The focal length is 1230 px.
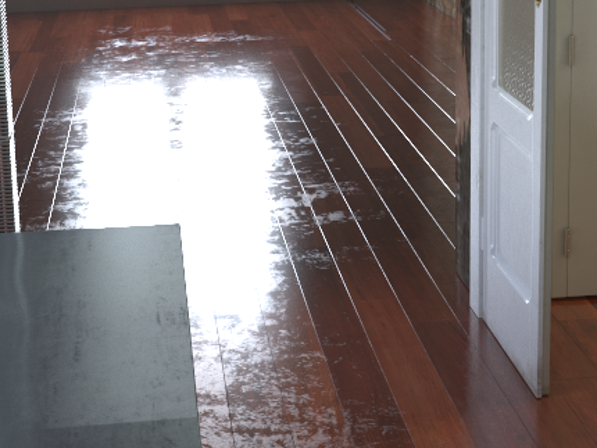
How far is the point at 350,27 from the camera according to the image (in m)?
8.55

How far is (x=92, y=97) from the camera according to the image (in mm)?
6637

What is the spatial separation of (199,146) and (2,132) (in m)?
2.52

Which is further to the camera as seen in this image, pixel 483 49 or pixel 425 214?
pixel 425 214

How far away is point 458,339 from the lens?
3.65 metres

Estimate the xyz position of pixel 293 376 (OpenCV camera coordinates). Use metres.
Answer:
(-0.01, 0.41, 3.44)

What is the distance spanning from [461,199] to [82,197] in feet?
5.58

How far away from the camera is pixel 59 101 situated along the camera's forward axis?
6.56 metres

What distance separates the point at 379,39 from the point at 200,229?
383 centimetres

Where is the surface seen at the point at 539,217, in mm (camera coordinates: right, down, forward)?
(602, -21, 3138)

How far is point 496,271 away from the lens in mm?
3581

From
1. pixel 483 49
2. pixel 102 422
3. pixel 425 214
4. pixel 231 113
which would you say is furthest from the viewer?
pixel 231 113

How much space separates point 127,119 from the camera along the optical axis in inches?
242

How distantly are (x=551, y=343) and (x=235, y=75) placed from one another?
3.84m

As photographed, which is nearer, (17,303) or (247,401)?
(17,303)

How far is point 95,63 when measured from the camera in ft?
24.7

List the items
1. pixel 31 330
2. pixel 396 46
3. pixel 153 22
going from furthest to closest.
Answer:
1. pixel 153 22
2. pixel 396 46
3. pixel 31 330

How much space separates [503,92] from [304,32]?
510cm

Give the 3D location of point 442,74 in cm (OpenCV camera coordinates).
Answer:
(82, -86, 703)

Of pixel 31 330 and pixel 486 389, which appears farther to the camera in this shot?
pixel 486 389

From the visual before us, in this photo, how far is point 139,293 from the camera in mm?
2257

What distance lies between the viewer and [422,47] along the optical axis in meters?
7.78

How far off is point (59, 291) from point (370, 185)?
2893 mm
